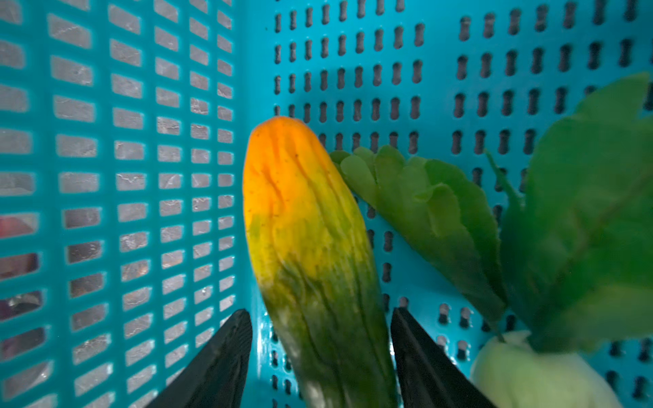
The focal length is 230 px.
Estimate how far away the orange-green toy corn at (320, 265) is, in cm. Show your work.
Actual size ≈ 4.4 cm
Edge pixels: (257, 283), (372, 252)
Apparent size = √((372 − 257)² + (283 − 252)²) = 119 px
Depth = focal length × actual size / apparent size = 230 × 4.4 / 119 = 8.5 cm
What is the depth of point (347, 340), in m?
0.08
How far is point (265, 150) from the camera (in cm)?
8.8
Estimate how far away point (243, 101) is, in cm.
12.4
